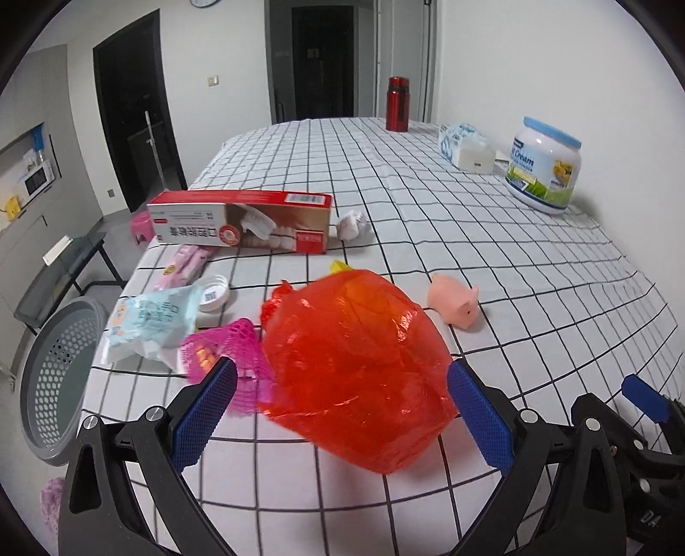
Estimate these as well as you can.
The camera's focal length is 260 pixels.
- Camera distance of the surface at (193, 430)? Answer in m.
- Close to 0.065 m.
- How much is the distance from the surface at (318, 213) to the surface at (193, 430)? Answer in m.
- I'd say 0.208 m.
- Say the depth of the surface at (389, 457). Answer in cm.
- Close to 9.3 cm.
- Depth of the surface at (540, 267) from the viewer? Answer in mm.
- The depth is 257 mm.
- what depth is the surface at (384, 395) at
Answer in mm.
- It's roughly 91 mm from the lens.
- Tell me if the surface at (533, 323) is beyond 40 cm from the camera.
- No.
